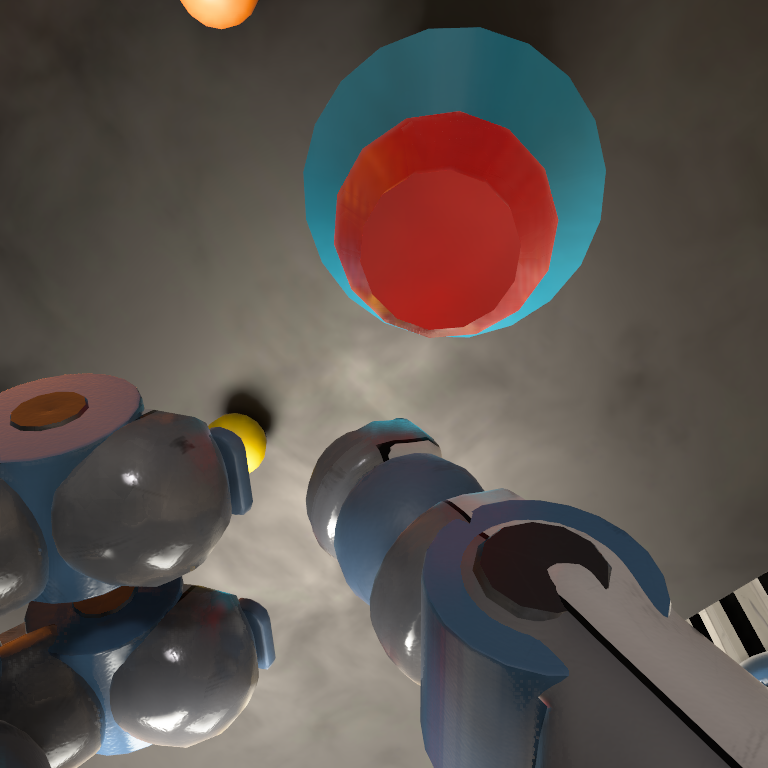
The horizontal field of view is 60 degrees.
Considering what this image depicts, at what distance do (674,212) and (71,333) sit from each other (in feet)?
0.944

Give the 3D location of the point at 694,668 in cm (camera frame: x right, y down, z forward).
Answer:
(2.8, 2.6, 6.0)

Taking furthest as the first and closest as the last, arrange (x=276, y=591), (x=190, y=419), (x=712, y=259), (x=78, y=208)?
(x=276, y=591), (x=78, y=208), (x=712, y=259), (x=190, y=419)

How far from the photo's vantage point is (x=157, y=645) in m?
0.089

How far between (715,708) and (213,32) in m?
0.292

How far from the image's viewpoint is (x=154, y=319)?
32.4 cm

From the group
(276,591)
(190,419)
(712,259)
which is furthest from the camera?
(276,591)

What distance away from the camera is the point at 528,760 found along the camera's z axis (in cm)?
6.7

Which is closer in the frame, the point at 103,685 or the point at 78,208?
the point at 103,685

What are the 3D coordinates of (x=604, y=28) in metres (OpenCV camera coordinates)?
(0.085, -0.137, 0.255)

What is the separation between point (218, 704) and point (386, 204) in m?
0.071

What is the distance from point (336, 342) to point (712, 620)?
2.205ft

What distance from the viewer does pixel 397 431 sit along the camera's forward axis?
10.3 centimetres

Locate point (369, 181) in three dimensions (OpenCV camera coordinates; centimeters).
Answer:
(-0.2, -3.1, 10.0)

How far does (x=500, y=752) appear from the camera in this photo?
6.8 cm

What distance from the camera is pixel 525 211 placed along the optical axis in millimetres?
98

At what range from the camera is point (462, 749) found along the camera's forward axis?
72 mm

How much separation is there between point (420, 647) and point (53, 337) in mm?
312

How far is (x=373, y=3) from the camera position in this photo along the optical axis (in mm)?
261

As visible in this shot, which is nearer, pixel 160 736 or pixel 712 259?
pixel 160 736

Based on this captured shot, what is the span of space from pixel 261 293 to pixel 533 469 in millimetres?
159

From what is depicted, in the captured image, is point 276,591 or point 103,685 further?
point 276,591

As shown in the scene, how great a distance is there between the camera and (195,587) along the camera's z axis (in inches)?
3.87
